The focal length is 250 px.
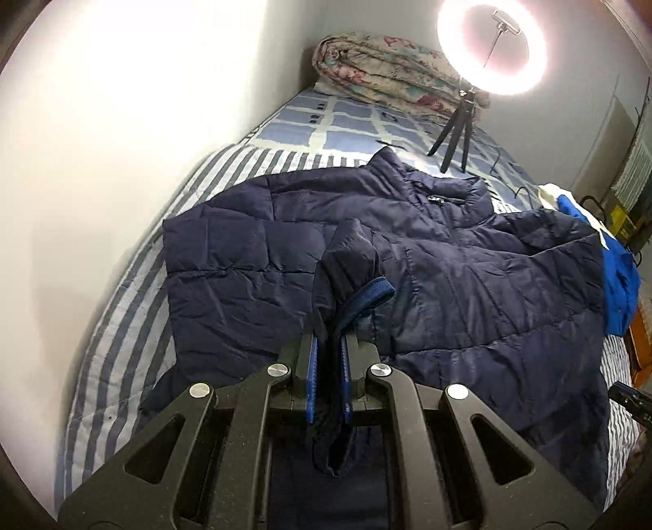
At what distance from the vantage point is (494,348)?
0.576 feet

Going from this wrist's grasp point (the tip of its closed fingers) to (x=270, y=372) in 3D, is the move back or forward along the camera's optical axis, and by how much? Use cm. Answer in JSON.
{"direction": "back", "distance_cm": 5.6}

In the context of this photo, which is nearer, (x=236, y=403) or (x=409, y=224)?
(x=236, y=403)

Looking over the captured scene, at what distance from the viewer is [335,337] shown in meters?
0.102

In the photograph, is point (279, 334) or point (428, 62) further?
point (428, 62)

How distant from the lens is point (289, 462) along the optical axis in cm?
10.8

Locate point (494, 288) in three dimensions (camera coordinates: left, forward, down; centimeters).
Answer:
(-18.2, 22.4, 3.1)

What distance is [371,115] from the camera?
680 mm

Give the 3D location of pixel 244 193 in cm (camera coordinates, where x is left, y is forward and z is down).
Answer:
(9.7, 27.5, -7.9)

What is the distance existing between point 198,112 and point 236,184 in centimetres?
13.2

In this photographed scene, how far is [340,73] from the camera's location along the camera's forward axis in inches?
28.63

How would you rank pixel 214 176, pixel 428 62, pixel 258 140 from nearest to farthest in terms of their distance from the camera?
pixel 214 176 < pixel 258 140 < pixel 428 62

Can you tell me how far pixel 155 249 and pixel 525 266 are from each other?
1.492 ft

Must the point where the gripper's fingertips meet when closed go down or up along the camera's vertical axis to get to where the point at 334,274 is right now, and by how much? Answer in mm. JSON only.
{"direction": "up", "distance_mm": 28}

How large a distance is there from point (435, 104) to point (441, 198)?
0.715m

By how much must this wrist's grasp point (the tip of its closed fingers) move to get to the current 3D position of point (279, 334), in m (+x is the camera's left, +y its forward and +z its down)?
(0.031, 0.030, 0.016)

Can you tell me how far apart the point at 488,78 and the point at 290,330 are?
59.9cm

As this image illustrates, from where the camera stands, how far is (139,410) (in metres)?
0.120

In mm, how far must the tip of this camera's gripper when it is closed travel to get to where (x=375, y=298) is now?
37

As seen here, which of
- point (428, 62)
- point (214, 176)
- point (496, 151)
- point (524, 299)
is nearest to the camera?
point (524, 299)

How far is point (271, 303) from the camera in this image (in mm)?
177

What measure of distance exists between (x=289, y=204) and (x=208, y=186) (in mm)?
127

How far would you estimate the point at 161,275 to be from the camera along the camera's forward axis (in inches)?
7.94

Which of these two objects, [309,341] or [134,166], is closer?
[309,341]

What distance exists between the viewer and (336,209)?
0.281 m

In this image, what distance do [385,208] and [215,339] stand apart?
24.0cm

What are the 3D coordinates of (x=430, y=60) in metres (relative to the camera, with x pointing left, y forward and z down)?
(-0.379, 0.629, -0.725)
